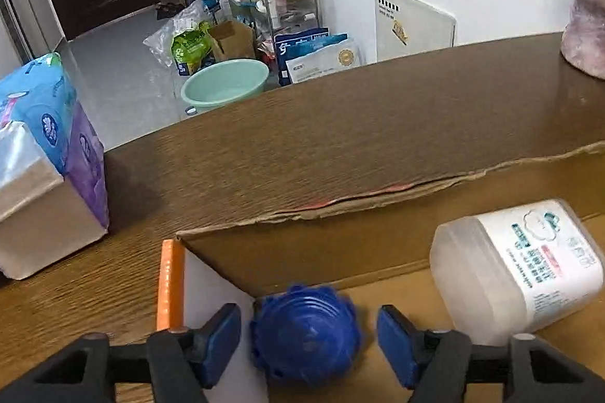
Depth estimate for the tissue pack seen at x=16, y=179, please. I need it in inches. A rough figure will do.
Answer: 7 in
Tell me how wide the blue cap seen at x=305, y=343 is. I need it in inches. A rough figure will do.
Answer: 2 in
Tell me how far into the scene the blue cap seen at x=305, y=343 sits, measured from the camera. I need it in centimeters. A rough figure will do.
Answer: 18 cm
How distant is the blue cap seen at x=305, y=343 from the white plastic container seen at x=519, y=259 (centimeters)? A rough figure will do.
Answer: 11 cm
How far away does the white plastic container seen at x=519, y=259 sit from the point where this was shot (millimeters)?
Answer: 161 mm
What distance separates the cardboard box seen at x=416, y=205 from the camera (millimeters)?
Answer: 181 mm
